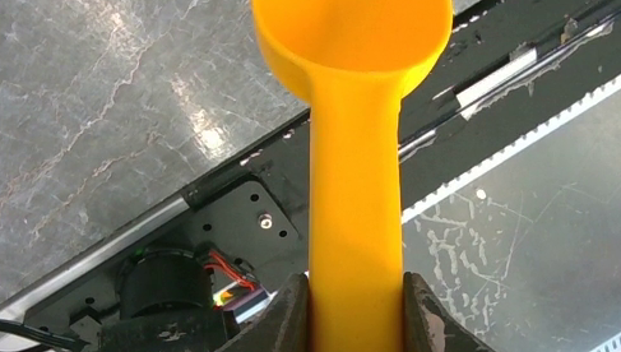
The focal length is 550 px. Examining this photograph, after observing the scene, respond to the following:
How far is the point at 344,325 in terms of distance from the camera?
0.388ft

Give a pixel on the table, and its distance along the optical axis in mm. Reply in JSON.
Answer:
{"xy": [69, 55], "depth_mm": 334}

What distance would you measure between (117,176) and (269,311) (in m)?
0.293

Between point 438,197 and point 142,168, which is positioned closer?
point 142,168

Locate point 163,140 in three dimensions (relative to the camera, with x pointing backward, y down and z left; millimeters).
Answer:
(-373, -22, 95)

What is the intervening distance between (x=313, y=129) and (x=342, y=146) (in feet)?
0.034

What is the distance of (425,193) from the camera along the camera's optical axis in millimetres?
443

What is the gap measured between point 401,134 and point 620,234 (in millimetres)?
293

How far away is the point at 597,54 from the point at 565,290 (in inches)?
10.26

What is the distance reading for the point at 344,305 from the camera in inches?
4.73

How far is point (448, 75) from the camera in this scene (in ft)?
1.315

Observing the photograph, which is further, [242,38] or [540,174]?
[540,174]

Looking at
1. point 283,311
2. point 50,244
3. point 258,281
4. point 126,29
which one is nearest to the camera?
point 283,311

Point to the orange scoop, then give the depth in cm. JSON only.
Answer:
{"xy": [351, 17], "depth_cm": 15.6}

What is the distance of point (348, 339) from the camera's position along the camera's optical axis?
0.117m

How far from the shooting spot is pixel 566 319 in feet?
1.916

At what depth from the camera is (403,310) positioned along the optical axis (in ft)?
0.397

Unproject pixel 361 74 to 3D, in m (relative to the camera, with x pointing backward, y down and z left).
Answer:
(-0.146, -0.026, -0.014)

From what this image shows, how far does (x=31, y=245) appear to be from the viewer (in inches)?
15.23
